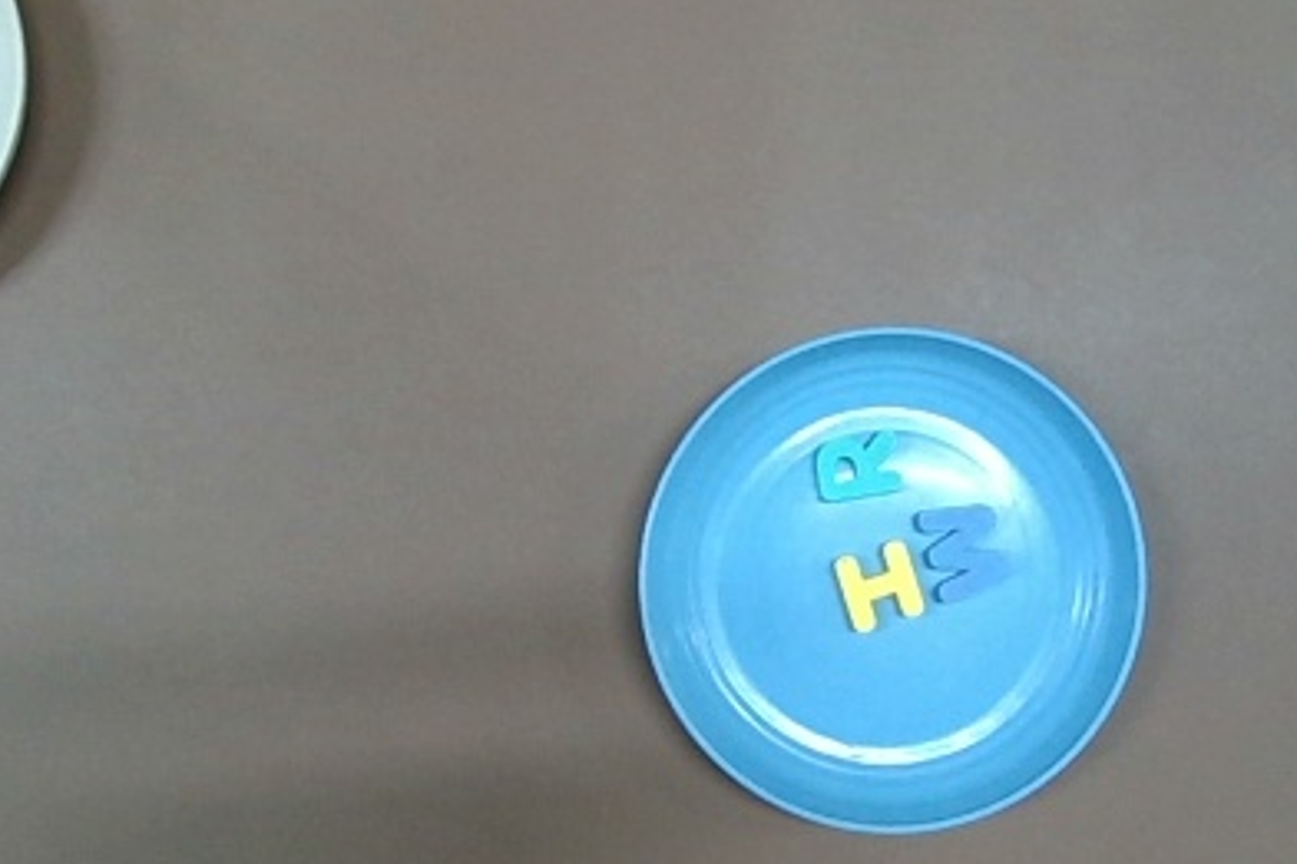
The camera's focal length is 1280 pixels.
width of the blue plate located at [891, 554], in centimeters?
About 19.9 cm
